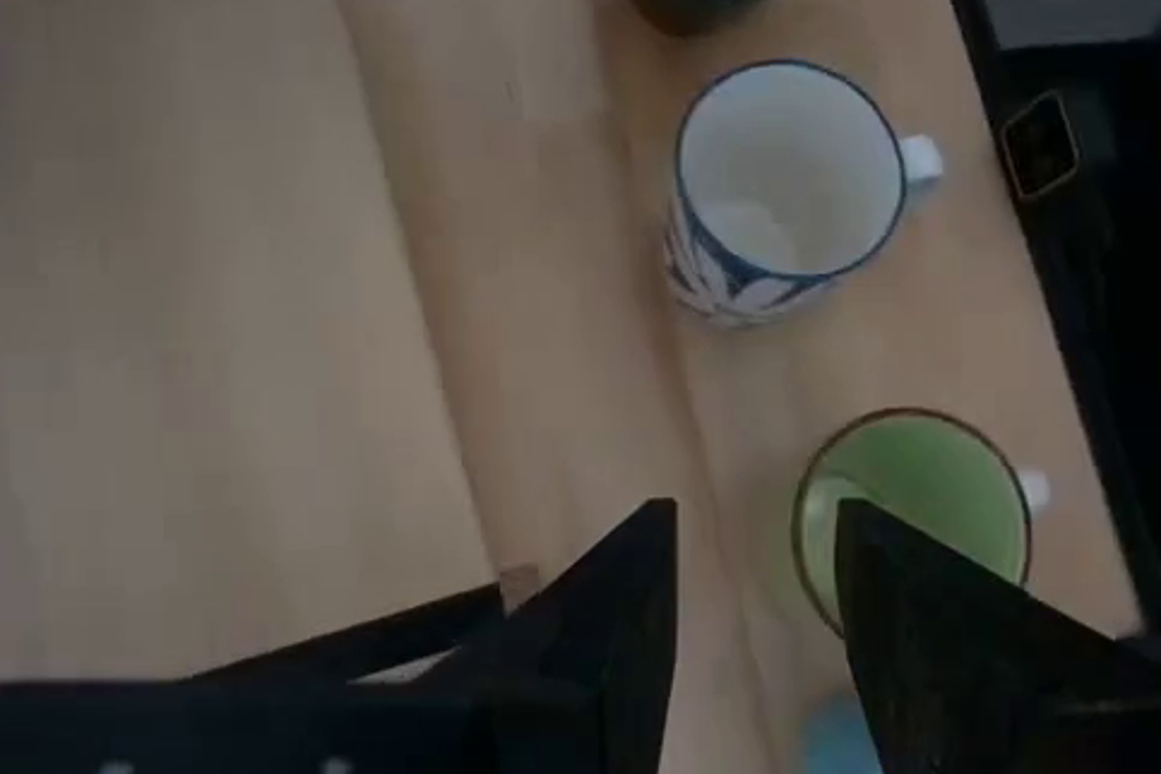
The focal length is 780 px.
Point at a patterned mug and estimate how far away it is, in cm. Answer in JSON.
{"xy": [801, 174], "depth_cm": 28.9}
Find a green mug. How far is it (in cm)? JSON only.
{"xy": [909, 460], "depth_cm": 29.2}
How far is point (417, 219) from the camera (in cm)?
36.2
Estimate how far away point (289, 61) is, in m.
0.214
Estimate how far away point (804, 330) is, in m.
0.388
